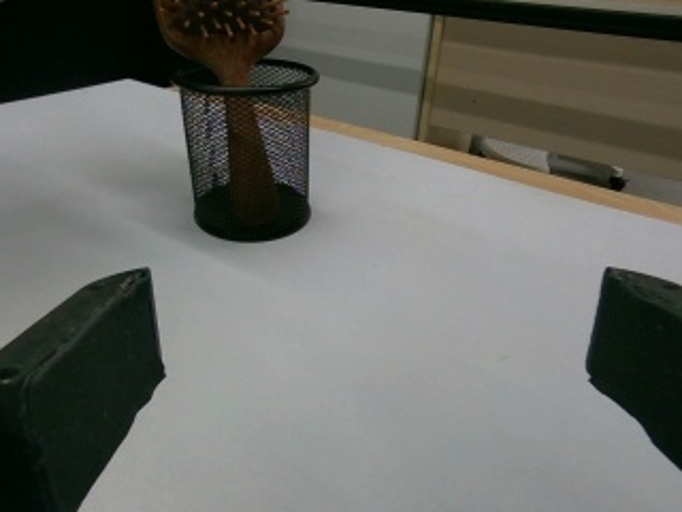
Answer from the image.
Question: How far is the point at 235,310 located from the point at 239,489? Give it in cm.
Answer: Roughly 10.2 cm.

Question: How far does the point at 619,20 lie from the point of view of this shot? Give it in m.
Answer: Maybe 0.897 m.

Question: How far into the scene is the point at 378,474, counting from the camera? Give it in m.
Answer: 0.175 m or so.

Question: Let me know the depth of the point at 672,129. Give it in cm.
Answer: About 118.1 cm from the camera.

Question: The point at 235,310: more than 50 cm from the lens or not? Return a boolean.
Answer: false

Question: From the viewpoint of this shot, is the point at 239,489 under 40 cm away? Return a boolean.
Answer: true

